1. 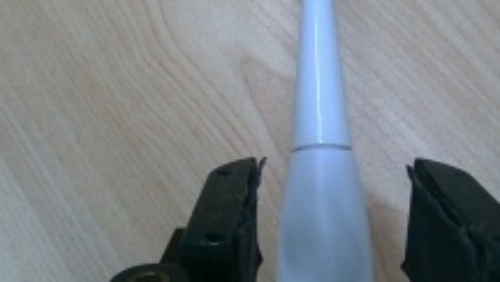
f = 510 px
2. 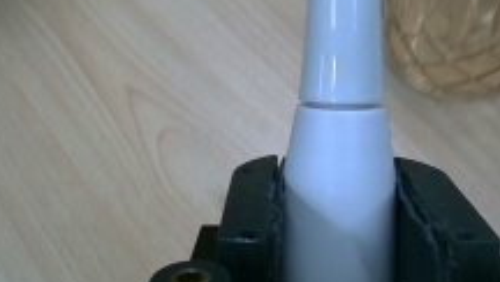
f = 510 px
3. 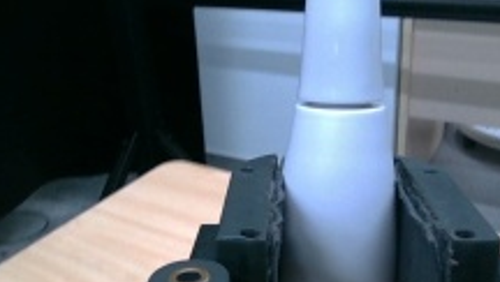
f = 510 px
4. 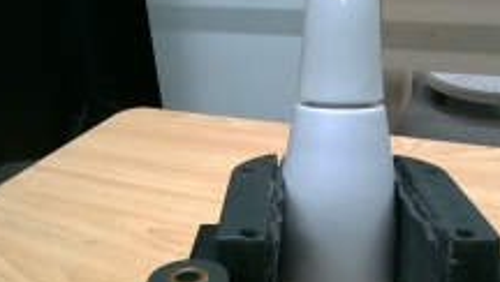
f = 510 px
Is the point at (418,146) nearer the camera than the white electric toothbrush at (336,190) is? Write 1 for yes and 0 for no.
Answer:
0
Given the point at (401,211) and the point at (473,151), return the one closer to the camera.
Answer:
point at (401,211)
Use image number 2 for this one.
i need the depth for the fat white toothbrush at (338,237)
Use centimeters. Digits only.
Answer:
8.7
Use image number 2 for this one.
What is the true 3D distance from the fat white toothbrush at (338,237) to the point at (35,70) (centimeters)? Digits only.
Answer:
20.9
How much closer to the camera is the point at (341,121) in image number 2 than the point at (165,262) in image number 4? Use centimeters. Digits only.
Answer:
22.2
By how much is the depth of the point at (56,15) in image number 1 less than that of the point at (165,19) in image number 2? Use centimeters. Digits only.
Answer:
8.8
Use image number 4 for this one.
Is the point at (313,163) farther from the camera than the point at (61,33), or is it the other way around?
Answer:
point at (61,33)
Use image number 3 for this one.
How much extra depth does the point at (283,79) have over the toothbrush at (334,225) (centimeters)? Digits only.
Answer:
148.4
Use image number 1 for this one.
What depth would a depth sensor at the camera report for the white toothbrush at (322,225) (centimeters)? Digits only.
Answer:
10.3
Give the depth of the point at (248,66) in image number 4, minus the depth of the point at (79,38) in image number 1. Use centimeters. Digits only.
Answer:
133.2
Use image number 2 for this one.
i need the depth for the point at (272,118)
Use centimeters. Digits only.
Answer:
21.8
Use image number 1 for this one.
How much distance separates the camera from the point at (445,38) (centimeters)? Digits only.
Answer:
14.0
